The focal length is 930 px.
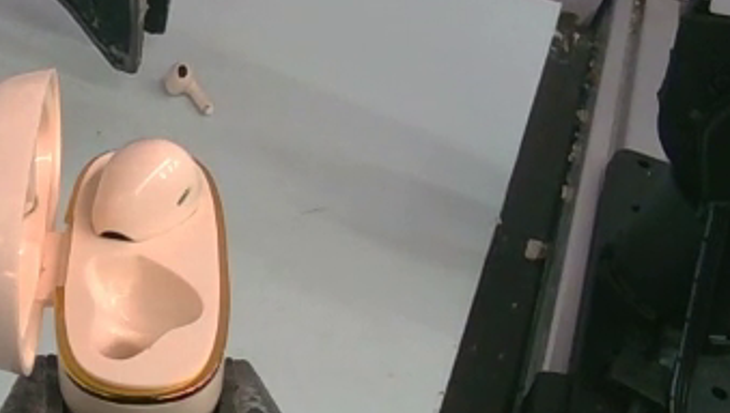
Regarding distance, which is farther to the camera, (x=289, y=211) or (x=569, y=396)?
(x=289, y=211)

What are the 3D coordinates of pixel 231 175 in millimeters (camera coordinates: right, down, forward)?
(-64, -15, 433)

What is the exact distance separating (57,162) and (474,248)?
1.092 ft

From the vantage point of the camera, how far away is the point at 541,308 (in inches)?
17.07

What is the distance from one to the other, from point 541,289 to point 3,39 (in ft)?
0.971

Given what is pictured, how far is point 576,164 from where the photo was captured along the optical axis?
52.3cm

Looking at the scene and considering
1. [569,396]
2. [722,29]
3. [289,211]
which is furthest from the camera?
[289,211]

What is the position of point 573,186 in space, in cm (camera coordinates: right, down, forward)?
(10.2, -0.9, 50.3)

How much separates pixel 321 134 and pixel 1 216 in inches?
14.58

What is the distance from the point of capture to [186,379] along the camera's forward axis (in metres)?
0.110

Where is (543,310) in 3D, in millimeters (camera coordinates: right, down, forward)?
(75, 47, 429)

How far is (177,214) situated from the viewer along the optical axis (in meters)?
0.128

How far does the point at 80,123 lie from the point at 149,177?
12.80 inches

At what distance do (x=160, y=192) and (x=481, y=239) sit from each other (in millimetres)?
331

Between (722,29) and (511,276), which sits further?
(511,276)

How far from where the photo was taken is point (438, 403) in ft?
1.205

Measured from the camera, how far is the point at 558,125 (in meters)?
0.554

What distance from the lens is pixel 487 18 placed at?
1.996 feet

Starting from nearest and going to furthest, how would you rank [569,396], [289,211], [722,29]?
[722,29], [569,396], [289,211]

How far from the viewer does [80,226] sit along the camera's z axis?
12.3 cm

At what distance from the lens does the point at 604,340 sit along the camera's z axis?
0.401m
